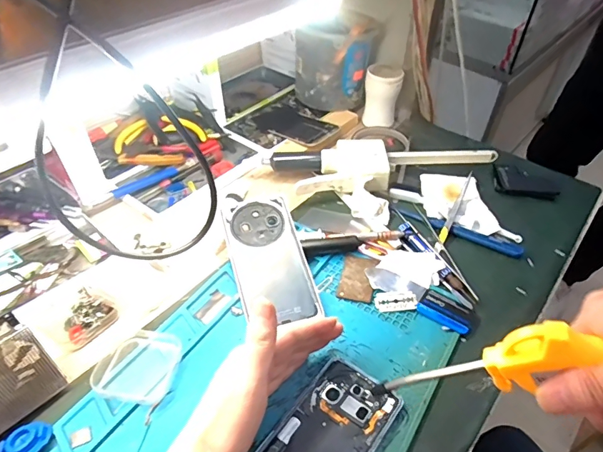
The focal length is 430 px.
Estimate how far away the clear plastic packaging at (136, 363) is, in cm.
38.2
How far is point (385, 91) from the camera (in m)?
0.64
